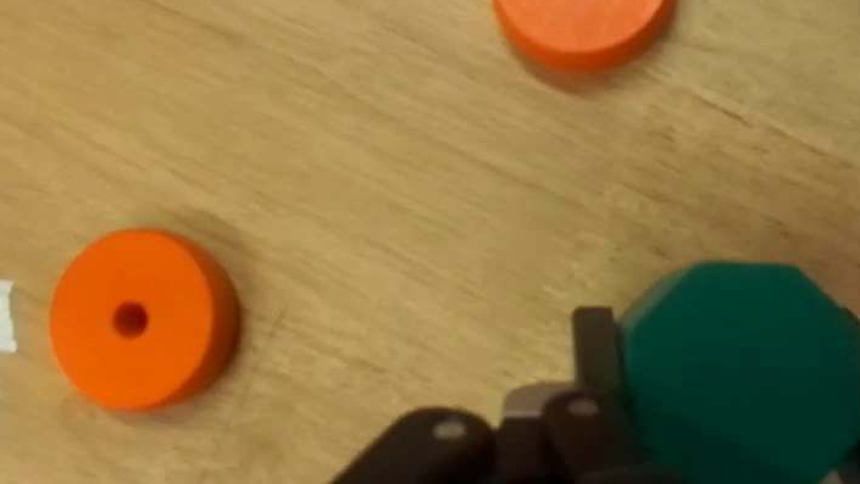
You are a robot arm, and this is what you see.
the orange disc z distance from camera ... 17.6cm
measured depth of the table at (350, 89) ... 18.8cm
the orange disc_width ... 3.7cm
